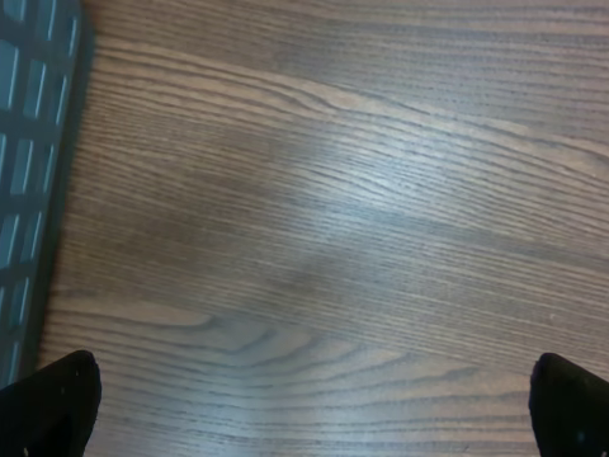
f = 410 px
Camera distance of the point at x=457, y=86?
About 267mm

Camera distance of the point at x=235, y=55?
About 265mm

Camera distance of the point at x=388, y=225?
About 274mm

